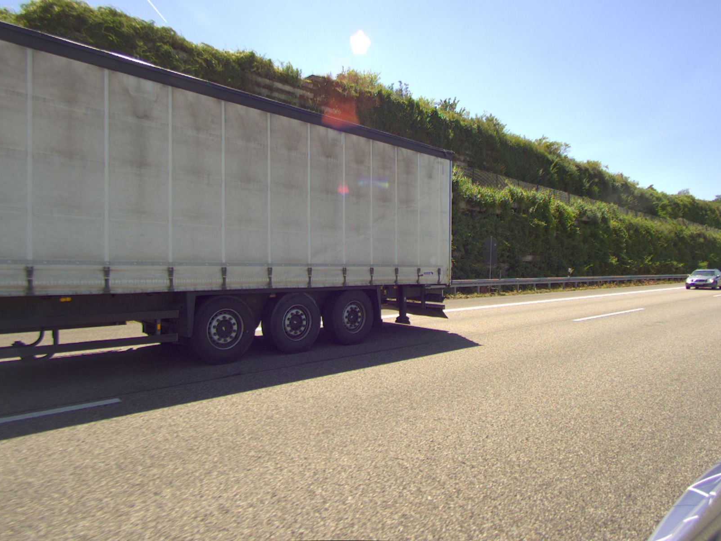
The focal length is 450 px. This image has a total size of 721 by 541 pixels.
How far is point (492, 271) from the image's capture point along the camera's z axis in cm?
2798

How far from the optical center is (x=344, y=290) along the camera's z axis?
891 centimetres

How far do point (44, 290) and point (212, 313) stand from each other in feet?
7.37

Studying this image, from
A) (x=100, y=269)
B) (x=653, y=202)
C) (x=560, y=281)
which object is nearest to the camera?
(x=100, y=269)

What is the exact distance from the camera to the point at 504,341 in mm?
8749

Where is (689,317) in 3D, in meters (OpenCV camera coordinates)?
(9.35, 1.29, 13.13)

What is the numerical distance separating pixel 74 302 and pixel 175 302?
1319mm

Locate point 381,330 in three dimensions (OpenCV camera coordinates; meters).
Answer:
(0.47, 1.29, 10.00)

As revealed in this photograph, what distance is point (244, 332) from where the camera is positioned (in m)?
6.93

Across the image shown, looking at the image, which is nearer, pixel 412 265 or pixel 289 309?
pixel 289 309

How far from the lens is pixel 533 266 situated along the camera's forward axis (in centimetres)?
3139

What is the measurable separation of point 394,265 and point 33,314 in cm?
604

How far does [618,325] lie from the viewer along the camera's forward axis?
11.2 meters

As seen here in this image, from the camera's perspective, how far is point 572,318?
12741 millimetres

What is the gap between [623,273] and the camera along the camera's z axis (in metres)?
35.7

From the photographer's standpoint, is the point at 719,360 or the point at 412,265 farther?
the point at 412,265

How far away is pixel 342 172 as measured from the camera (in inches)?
318

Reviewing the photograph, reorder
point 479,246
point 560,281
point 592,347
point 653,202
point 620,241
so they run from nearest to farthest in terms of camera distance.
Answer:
1. point 592,347
2. point 479,246
3. point 560,281
4. point 620,241
5. point 653,202

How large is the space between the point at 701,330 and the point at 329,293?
8.63 m

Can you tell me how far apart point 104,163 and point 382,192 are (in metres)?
4.96

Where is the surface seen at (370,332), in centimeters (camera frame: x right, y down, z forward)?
(18, 116, 869)

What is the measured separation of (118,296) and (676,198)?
9528cm

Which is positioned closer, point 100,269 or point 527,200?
point 100,269
